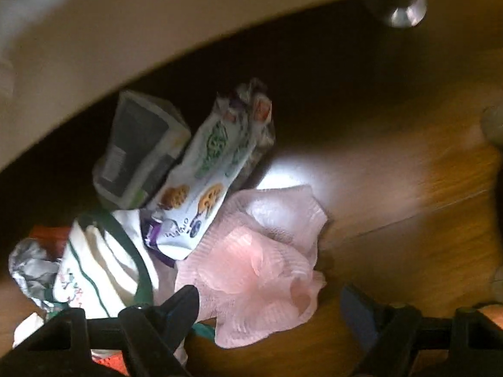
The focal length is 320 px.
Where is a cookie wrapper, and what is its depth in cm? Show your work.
Location: (213, 173)
Opposite edges: (149, 248), (265, 93)
Size in pixels = sqrt((265 - 149)^2 + (248 - 93)^2) = 194 px
Physical size: about 17.9 cm
Depth = focal length * physical size / size in pixels = 320 * 17.9 / 194 = 29.5 cm
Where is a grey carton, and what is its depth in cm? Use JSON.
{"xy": [140, 152], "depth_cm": 29.3}
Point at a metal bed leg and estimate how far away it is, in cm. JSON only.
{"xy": [406, 10], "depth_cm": 28.8}
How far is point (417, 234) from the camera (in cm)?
31.5
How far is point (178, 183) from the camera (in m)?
0.30
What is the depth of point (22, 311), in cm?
39.3
